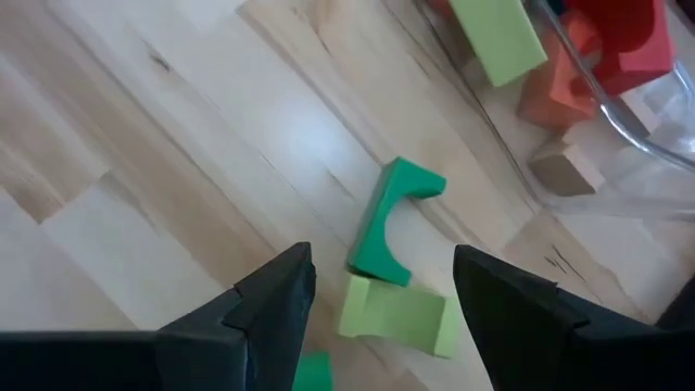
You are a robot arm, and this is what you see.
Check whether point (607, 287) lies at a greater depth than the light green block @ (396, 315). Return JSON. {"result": true}
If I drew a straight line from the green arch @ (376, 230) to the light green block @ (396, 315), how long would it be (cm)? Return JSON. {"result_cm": 4.3}
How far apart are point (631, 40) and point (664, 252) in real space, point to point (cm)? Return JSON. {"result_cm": 14.2}
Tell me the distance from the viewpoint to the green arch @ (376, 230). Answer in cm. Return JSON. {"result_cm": 17.5}
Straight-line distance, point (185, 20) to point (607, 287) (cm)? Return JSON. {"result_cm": 30.4}
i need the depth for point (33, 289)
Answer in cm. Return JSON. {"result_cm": 17.7}
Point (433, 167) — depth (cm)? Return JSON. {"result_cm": 21.3}
